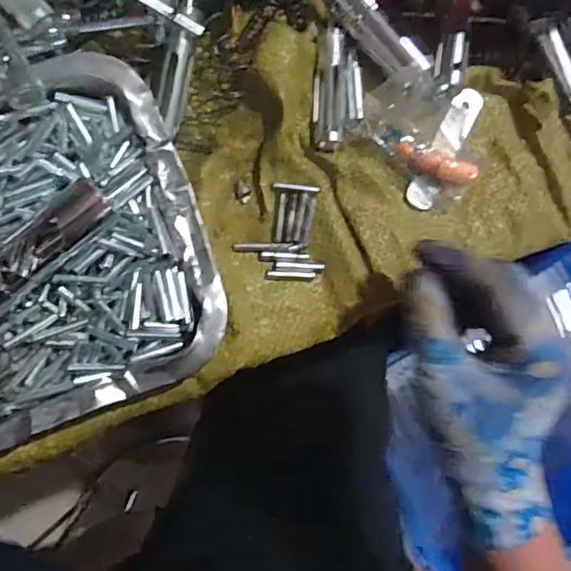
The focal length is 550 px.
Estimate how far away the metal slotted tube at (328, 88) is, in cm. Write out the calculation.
Edge pixels: (331, 24), (328, 152)
Real span ≈ 7.8 cm
Span in pixels = √((331 − 328)² + (152 − 24)²) = 128 px
Distance = focal length × real span / span in pixels = 550 × 7.8 / 128 = 33.5 cm
